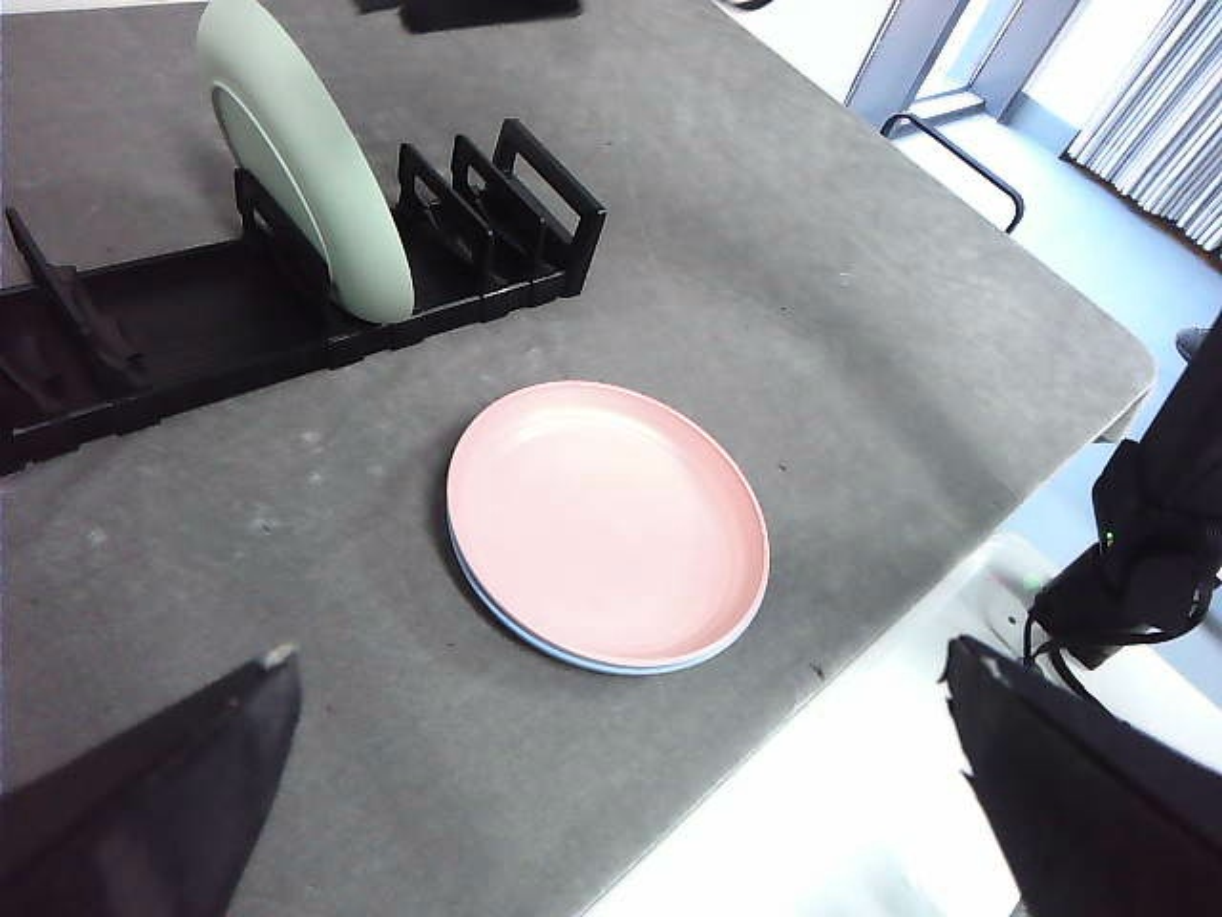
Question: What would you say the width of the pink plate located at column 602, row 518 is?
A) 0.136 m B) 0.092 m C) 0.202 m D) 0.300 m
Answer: C) 0.202 m

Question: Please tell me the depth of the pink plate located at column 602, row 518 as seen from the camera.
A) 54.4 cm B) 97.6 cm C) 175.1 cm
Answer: A) 54.4 cm

